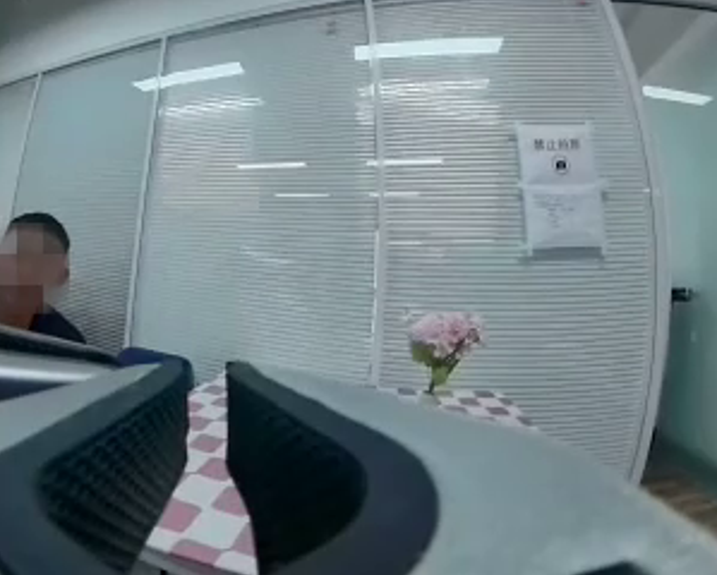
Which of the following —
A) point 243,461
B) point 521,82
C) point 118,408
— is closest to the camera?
point 118,408

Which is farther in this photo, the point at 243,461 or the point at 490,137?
the point at 490,137

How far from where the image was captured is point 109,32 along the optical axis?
144.2 cm

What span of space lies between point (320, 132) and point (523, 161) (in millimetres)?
812

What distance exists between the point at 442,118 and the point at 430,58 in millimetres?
277

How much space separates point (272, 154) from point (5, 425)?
154.9cm

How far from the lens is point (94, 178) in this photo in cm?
150.0

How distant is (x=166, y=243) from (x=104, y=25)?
1.57 m

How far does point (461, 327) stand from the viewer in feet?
2.88

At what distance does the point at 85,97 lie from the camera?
4.863 feet

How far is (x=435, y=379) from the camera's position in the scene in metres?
0.94

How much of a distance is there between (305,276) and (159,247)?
0.70m

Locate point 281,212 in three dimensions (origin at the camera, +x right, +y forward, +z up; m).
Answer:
(-0.303, 1.452, 0.304)

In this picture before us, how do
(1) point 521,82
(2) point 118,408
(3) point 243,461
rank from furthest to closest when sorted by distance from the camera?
(1) point 521,82 > (3) point 243,461 > (2) point 118,408

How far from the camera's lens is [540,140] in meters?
1.38

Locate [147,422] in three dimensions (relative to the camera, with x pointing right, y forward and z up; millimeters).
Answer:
(-47, 78, -36)

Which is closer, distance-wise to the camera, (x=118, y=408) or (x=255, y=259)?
(x=118, y=408)

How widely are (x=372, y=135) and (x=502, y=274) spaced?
0.72m

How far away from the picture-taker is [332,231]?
1445mm

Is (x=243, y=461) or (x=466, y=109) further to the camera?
(x=466, y=109)

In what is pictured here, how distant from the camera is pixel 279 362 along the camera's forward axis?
1475 millimetres

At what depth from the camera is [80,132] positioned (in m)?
1.49

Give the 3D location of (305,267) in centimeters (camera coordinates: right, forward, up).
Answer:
(-20.4, 145.6, 7.7)
